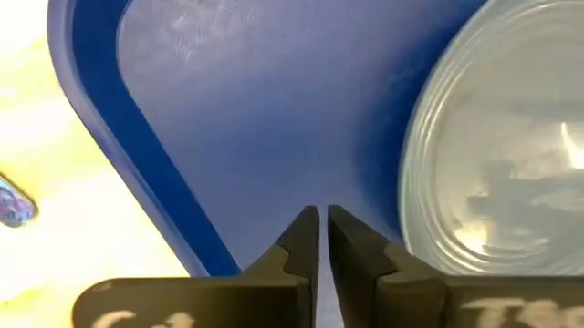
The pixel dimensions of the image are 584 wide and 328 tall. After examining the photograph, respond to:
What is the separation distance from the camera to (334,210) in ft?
0.33

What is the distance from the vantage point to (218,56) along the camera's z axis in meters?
0.17

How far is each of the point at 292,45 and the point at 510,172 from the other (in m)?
0.17

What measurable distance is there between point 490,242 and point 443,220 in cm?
4.7

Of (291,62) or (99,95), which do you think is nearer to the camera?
(99,95)

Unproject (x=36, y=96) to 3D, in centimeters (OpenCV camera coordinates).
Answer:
(-14.7, -4.0, 16.6)

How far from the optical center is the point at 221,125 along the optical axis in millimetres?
183

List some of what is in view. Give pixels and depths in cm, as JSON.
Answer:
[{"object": "plate", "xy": [493, 155], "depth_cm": 19.9}, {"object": "tray", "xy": [228, 118], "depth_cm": 18.3}]

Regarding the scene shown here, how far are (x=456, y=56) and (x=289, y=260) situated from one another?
16.6 cm

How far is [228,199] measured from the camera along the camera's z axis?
195 mm

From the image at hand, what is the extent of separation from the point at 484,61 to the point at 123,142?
0.21 meters

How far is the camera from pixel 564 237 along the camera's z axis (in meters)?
0.22

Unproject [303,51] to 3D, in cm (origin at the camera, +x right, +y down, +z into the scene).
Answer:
(0.5, -7.2, 18.3)

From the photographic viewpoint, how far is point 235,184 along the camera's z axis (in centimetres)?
19.3

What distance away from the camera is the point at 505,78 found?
18.2 centimetres

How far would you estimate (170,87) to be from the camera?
0.17 metres

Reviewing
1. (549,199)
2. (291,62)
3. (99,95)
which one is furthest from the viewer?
(549,199)

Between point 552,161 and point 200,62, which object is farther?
point 552,161
